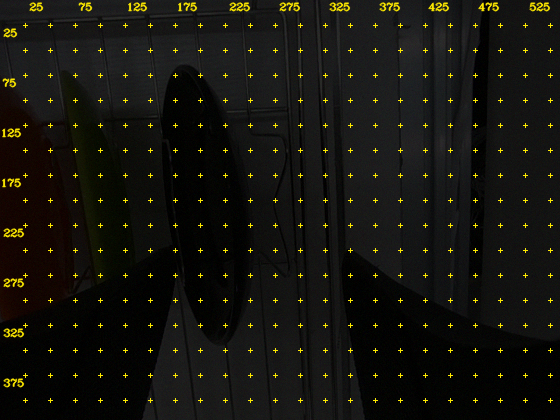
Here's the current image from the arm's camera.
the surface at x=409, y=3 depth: 29 cm
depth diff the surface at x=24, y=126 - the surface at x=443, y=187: -16 cm
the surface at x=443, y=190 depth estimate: 34 cm
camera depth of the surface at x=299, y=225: 31 cm
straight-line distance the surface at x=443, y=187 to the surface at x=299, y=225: 14 cm
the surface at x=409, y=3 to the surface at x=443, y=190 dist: 15 cm
